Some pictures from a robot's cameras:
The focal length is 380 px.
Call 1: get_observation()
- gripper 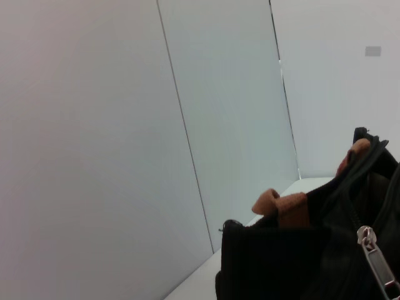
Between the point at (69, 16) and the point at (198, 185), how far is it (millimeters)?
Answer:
The point at (198, 185) and the point at (69, 16) are 346 millimeters apart.
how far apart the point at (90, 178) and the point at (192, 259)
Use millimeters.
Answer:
The point at (192, 259) lies at a distance from the point at (90, 178) of about 254 millimeters.
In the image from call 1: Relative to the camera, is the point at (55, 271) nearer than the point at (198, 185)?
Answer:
yes
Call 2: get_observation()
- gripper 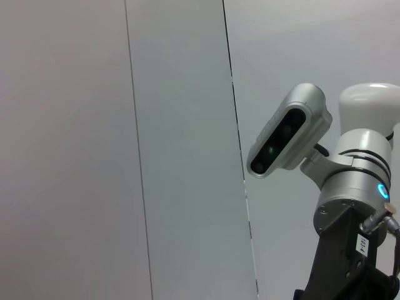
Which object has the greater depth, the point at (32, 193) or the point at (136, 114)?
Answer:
Comparing how far the point at (32, 193) and the point at (136, 114) are from the camera, the farther is the point at (136, 114).
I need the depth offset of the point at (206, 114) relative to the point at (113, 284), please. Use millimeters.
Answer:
The difference in camera distance, the point at (206, 114) minus the point at (113, 284), is 284 millimeters.
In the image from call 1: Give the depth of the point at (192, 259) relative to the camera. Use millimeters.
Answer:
The point at (192, 259) lies at roughly 664 millimeters from the camera.
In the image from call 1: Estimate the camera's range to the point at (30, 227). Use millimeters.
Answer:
Seen from the camera, the point at (30, 227) lies at a depth of 444 millimeters.
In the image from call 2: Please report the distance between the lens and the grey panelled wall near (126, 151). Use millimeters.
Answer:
Seen from the camera, the grey panelled wall near (126, 151) lies at a depth of 657 millimeters.
